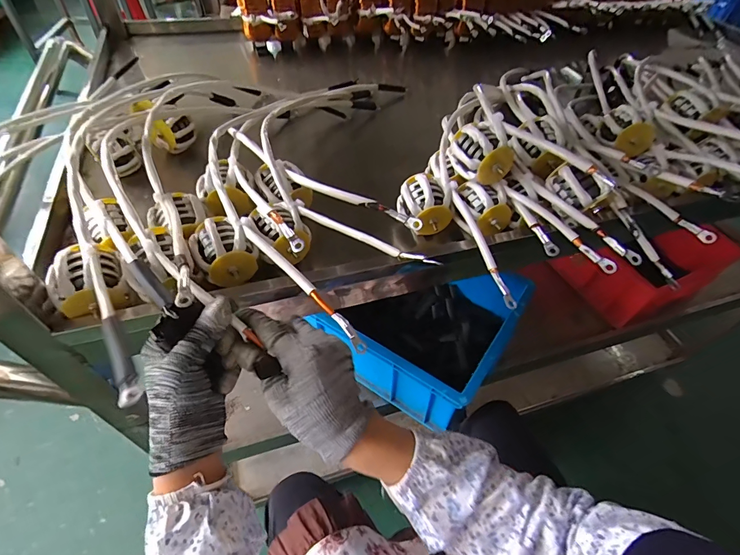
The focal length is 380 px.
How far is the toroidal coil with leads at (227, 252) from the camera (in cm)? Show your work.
Endpoints: (197, 226), (247, 282)
Real span ≈ 7.2 cm
Span in pixels = √((247 - 197)² + (282 - 226)²) = 75 px
Distance from the camera = focal length · real span / span in pixels = 380 · 7.2 / 75 = 36.5 cm
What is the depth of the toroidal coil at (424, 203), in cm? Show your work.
Endpoints: (405, 180), (444, 229)
Real span ≈ 7.1 cm
Span in pixels = √((444 - 405)² + (229 - 180)²) = 63 px
Distance from the camera = focal length · real span / span in pixels = 380 · 7.1 / 63 = 42.8 cm
